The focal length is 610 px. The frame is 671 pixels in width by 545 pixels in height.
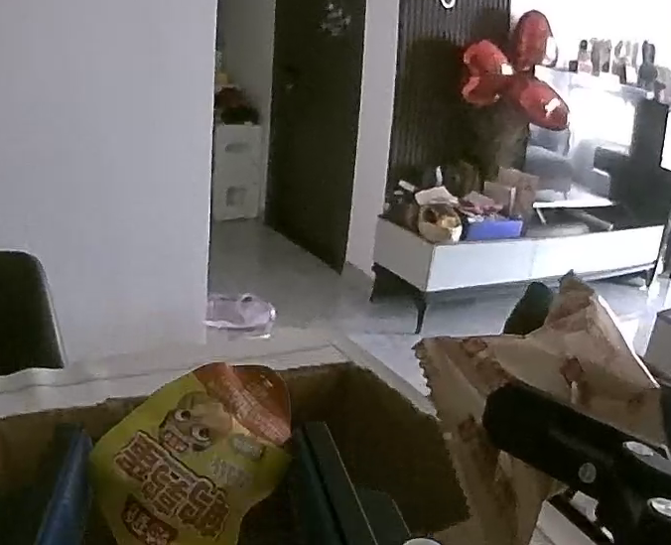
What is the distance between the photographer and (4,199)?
3.834 ft

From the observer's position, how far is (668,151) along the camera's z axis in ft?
10.979

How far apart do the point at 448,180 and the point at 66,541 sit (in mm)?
2713

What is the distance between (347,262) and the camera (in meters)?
2.997

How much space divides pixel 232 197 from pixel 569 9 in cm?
224.6

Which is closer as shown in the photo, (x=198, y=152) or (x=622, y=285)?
(x=198, y=152)

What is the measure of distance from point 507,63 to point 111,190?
6.555 feet

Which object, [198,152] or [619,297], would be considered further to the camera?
[619,297]

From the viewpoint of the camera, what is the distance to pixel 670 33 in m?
3.400

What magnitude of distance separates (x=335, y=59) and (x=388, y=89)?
513 mm

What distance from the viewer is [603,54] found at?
3042 mm

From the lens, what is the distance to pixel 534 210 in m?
2.902

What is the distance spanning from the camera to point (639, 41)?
3.250 metres

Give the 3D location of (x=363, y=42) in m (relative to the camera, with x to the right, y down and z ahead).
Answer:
(0.165, -1.043, 2.665)

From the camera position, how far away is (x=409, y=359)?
2.283 meters

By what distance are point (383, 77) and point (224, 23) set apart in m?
1.803

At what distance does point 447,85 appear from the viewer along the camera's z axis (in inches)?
103.54

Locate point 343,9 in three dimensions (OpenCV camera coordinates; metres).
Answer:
(0.091, -1.285, 2.824)

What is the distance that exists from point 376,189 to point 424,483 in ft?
8.025

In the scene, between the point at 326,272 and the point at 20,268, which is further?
the point at 326,272

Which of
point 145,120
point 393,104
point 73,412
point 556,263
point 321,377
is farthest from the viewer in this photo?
point 556,263

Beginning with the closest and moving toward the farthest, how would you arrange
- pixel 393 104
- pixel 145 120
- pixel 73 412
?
pixel 73 412, pixel 145 120, pixel 393 104

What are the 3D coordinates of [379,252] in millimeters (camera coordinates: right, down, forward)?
(196, -86, 2681)
